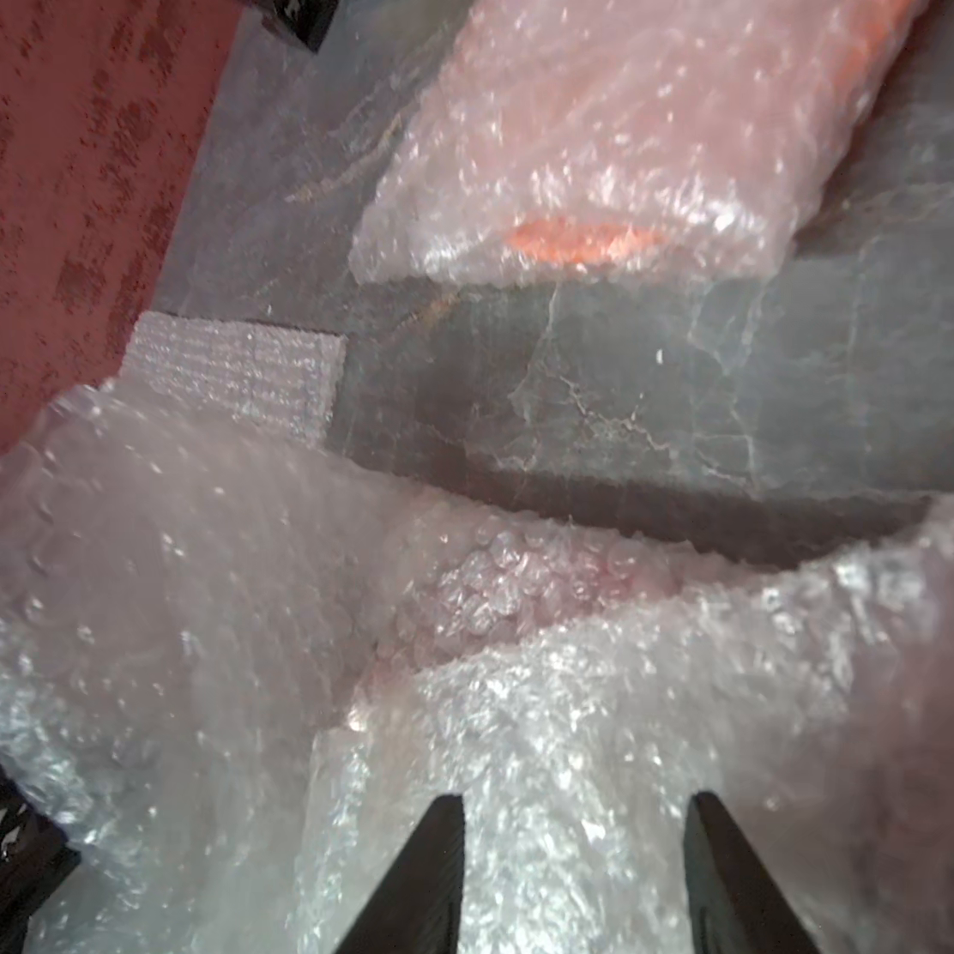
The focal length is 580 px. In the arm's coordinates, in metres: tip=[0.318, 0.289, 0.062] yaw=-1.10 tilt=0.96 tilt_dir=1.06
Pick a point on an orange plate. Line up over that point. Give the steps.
Orange plate: at (585, 239)
Where the gripper would land: (629, 815)
Offset right in the picture ≈ -0.010 m
Offset up in the picture ≈ 0.126 m
Picture right, in the arm's axes = (cos(yaw), sin(yaw)) = (cos(-1.10), sin(-1.10)) = (0.454, -0.891)
Picture up, in the arm's axes = (-sin(yaw), cos(yaw)) = (0.891, 0.454)
Move = offset right · picture right + offset up · picture up = -0.010 · (0.454, -0.891) + 0.126 · (0.891, 0.454) = (0.108, 0.066) m
Goal = tip + move = (0.318, 0.289) + (0.108, 0.066) = (0.426, 0.355) m
Length of the move = √(0.108² + 0.066²) = 0.127 m
Lined up already (within 0.02 m)? 0.127 ≥ 0.02, so no
